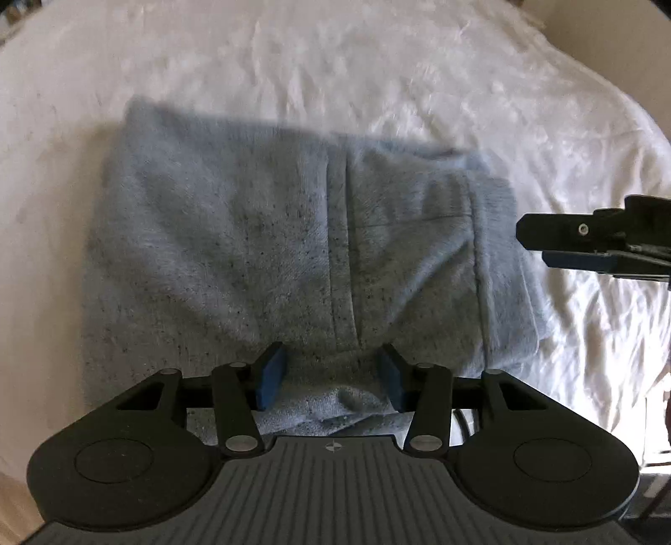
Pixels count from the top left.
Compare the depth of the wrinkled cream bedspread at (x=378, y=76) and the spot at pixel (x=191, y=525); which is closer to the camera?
The spot at pixel (x=191, y=525)

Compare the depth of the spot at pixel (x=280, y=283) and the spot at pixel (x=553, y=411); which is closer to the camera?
The spot at pixel (x=553, y=411)

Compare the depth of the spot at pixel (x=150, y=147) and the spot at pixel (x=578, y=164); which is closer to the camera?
The spot at pixel (x=150, y=147)

